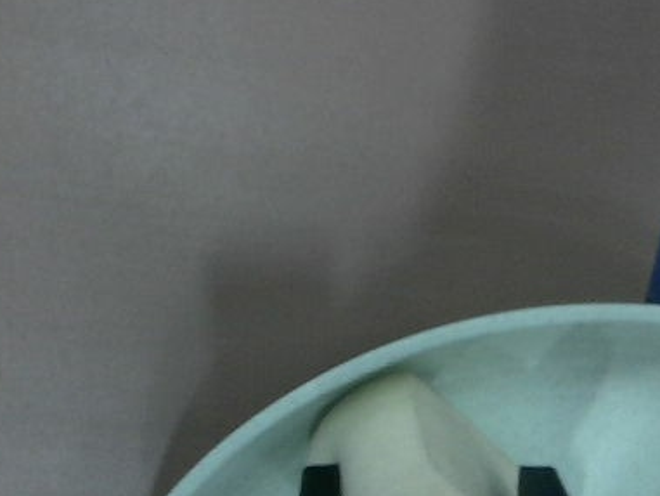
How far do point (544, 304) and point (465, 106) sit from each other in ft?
0.146

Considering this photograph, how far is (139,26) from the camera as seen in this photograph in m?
0.147

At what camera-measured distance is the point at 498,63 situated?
149 mm

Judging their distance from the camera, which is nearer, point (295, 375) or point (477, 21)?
point (477, 21)

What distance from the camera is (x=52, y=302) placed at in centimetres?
16.4

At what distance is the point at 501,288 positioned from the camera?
163 millimetres

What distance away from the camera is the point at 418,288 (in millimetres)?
163

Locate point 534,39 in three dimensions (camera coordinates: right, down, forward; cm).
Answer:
(3.8, -3.9, 14.7)

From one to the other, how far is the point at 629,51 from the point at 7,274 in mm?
128

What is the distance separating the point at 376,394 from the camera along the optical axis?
0.150 meters

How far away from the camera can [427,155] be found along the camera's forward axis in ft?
0.505

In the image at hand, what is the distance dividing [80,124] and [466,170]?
7.4 centimetres

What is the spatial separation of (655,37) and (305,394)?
0.303ft

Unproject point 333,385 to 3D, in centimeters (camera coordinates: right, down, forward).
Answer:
(0.1, 2.4, 13.9)

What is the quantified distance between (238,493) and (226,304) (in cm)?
3.7

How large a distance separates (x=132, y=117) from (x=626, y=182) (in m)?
0.096

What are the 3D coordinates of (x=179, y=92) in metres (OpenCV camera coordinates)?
(-0.028, -0.029, 0.151)

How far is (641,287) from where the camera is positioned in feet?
0.533

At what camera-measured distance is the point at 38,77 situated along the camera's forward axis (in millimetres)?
150
